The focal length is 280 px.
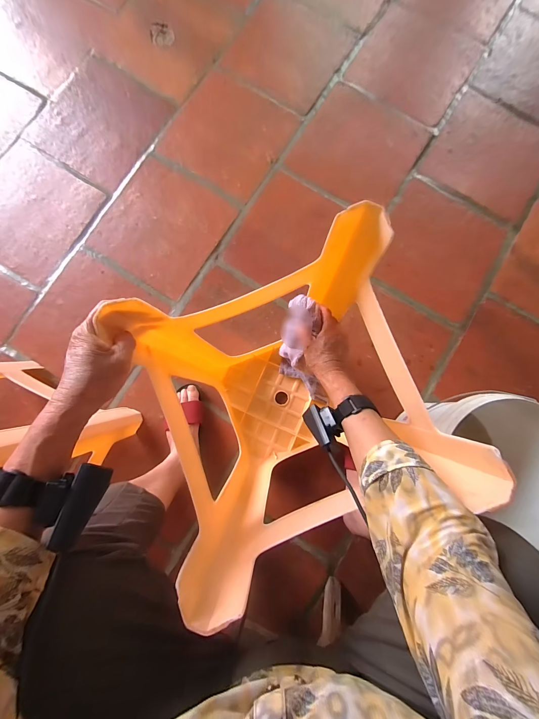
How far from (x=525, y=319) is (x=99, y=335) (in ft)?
3.37

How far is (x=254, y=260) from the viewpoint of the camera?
83.0cm

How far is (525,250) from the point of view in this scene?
0.83 m

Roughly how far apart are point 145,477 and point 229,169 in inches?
32.78

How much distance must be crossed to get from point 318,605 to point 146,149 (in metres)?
1.32

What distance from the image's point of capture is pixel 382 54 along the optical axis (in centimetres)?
87.5

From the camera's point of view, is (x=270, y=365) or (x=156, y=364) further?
(x=270, y=365)

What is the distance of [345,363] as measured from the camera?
80.2 centimetres

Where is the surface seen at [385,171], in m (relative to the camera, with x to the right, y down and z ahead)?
(0.344, -0.558, 0.842)

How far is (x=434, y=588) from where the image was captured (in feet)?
0.75

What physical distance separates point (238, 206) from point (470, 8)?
99.2 centimetres

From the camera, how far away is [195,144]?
0.83 meters

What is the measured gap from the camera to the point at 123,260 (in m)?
0.80

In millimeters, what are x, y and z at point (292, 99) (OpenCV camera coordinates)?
(68, -781, 855)

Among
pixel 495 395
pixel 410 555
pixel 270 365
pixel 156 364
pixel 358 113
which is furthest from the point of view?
pixel 358 113

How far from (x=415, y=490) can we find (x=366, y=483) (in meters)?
0.05

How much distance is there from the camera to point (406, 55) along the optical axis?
0.86m

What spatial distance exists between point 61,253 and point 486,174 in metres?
1.25

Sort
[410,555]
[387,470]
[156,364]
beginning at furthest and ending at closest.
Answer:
[156,364], [387,470], [410,555]

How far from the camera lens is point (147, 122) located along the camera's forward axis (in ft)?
2.82

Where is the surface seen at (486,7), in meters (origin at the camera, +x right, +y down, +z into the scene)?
(0.690, -1.121, 0.905)

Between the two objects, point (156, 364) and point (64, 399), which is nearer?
point (64, 399)
